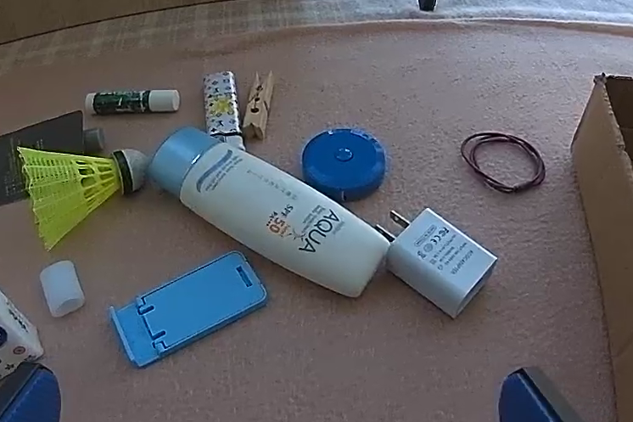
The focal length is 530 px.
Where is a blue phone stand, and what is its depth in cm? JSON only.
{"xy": [187, 309], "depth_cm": 26.4}
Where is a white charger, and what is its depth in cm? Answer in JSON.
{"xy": [442, 260], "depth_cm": 24.7}
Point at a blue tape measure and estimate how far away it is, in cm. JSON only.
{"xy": [344, 161], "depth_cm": 30.3}
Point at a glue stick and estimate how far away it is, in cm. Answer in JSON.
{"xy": [129, 104], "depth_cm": 35.8}
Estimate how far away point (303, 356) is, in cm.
24.7
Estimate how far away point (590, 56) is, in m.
0.371
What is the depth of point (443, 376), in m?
0.234
